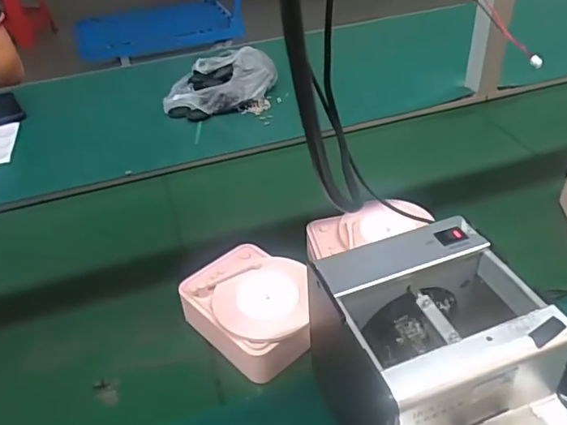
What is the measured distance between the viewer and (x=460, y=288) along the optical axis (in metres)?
0.389

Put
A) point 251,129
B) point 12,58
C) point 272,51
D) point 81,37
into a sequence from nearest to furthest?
1. point 251,129
2. point 272,51
3. point 12,58
4. point 81,37

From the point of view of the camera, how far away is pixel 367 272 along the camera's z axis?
1.178ft

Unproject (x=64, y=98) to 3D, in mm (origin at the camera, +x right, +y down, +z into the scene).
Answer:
(-383, -199, 918)

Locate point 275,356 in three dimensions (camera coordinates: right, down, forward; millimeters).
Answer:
(-7, 127, 463)

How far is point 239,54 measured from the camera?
2.945ft

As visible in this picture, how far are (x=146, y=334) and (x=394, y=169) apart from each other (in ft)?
1.579

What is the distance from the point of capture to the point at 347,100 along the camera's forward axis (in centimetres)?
87.7

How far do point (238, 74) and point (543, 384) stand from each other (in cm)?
67.1

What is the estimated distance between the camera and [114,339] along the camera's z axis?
52.0 centimetres

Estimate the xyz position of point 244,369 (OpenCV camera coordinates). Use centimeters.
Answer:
(-3.5, 14.1, 47.0)

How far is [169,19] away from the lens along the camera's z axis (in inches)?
100.40

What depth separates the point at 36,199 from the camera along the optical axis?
727mm

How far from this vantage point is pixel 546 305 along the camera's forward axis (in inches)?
12.92

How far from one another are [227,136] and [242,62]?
151mm

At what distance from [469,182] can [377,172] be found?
140 mm

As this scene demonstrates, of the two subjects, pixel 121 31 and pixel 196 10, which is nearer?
pixel 121 31

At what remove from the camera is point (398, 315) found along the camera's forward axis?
0.400 meters

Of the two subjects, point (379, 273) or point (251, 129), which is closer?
point (379, 273)

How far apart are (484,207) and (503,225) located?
0.128ft

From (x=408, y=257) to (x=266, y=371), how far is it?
0.593ft

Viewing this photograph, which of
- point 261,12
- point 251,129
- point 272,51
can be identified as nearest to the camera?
point 251,129
